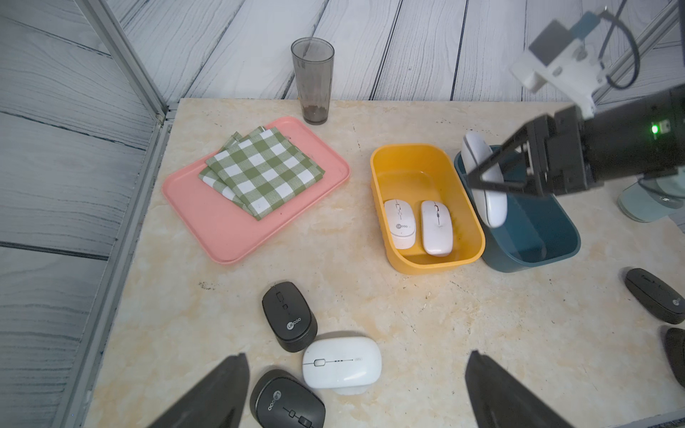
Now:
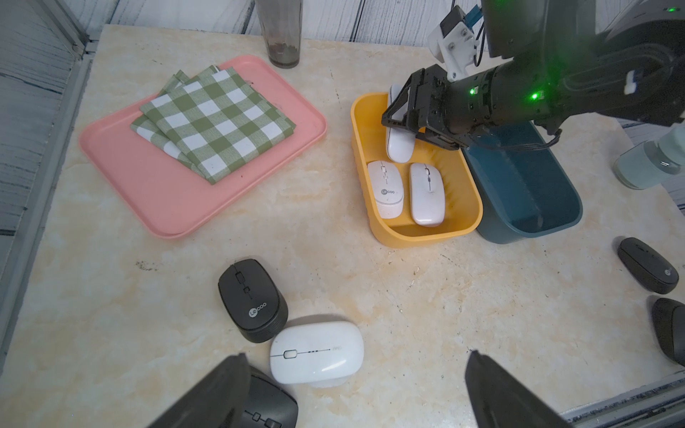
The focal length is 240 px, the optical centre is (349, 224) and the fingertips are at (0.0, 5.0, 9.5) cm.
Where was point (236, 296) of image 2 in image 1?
[276, 312]
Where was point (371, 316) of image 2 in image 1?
[387, 334]
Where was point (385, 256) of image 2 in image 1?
[400, 282]
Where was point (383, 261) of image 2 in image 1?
[398, 286]
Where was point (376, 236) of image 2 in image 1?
[392, 264]
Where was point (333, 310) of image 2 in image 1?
[355, 328]
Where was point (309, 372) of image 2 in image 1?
[335, 380]
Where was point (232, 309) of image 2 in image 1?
[273, 322]
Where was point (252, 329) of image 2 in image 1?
[289, 340]
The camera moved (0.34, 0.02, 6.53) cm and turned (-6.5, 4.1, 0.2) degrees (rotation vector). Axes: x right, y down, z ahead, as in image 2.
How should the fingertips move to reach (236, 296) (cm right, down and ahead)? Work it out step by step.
In image 1: (276, 312)
Lens distortion: small
With the camera's turn undone = (276, 312) rotated by (6.5, -4.1, -0.2) degrees = (260, 284)
Disparity in x = 260 - 236 = 24 px
Pixels from centre = 260 - 349 = -89 px
Depth = (focal length * move right - pixels from centre * move ahead) / disparity = (240 * 0.34 - (-89) * 6.53) / 24 = (81.6 - (-581.17)) / 24 = 662.77 / 24 = 27.6 cm
Right of the camera ~ -13.1 cm
Down from the camera ~ 7.8 cm
From the fingertips = (right, down, depth) - fingertips = (-13.1, 7.8, 27.6) - (0.0, 5.0, 9.5) = (-13.1, 2.8, 18.1) cm
Between the fingers? no
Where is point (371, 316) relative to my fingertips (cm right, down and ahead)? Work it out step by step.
In image 1: (387, 334)
Lens distortion: small, but non-square pixels can throw off triangulation
Depth by eye ~ 31.5 cm
Right of the camera ~ 2.8 cm
Down from the camera ~ 11.4 cm
From the fingertips = (right, down, depth) - fingertips = (2.8, 11.4, 31.5) - (0.0, 5.0, 9.5) = (2.8, 6.4, 22.0) cm
Between the fingers? no
